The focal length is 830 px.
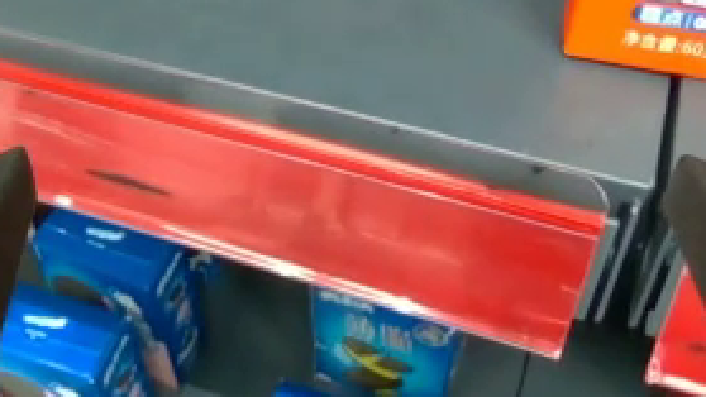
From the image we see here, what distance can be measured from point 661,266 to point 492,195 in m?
0.05

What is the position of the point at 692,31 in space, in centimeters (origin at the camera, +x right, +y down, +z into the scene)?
(8.8, -4.4, 22.3)

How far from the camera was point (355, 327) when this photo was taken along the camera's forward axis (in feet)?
1.86

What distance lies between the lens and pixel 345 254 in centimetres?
23.1

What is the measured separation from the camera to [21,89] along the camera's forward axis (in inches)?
9.37

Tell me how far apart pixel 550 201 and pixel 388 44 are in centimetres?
6.9

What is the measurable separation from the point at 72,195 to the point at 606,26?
0.537 feet

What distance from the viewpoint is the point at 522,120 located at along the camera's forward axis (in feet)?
0.73

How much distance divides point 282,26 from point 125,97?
52mm

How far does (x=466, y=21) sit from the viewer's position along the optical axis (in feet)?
0.82

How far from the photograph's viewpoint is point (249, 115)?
231mm

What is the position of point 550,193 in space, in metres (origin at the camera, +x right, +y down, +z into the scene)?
(0.049, -0.001, 0.210)

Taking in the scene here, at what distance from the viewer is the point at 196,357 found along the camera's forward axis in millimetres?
640

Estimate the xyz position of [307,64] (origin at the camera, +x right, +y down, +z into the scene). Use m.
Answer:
(-0.013, -0.038, 0.237)

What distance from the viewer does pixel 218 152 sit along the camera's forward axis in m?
0.23

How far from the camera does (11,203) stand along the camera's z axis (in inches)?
4.21

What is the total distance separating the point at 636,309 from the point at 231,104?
12.2 cm
